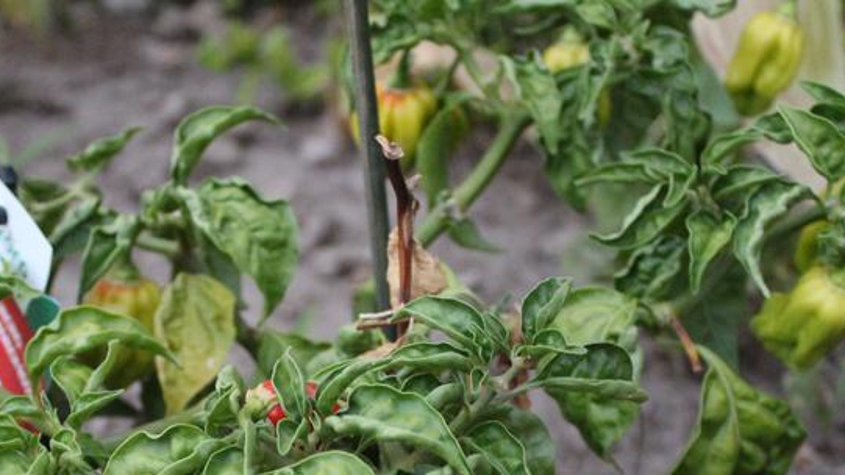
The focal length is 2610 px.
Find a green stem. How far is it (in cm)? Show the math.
Pixel: (475, 178)
Opposite edges: (422, 244), (527, 114)
Apparent size = sqrt((527 - 422)^2 + (244 - 114)^2) = 167 px
Real size: about 6.3 cm
Depth = focal length * real size / apparent size = 2610 * 6.3 / 167 = 98.5 cm
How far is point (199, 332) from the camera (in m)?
0.94
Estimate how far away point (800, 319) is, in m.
0.92
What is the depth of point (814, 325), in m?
0.92
